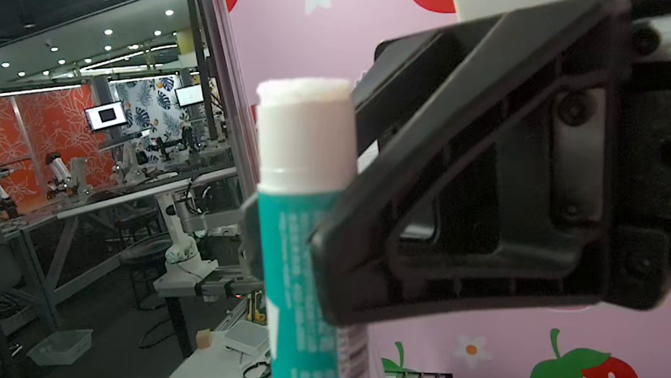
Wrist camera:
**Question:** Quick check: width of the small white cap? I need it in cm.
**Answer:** 1.7

